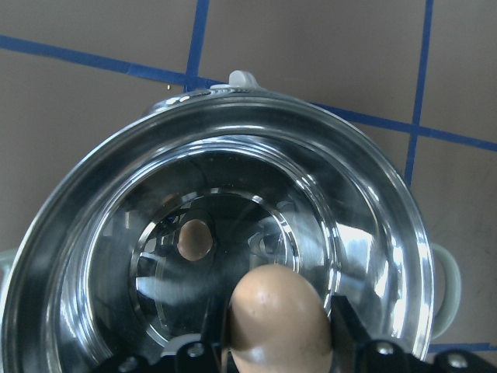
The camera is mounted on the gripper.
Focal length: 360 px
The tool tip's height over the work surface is 16.7 cm.
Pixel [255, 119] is 12.1 cm above the work surface.
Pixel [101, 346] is 6.3 cm above the work surface.
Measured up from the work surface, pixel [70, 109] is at 0.0 cm.
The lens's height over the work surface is 31.4 cm.
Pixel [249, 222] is 3.9 cm above the work surface.
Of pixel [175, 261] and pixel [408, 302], pixel [175, 261] is lower.
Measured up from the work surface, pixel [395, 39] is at 0.0 cm.
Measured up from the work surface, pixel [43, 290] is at 12.4 cm.
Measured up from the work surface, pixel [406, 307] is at 12.1 cm.
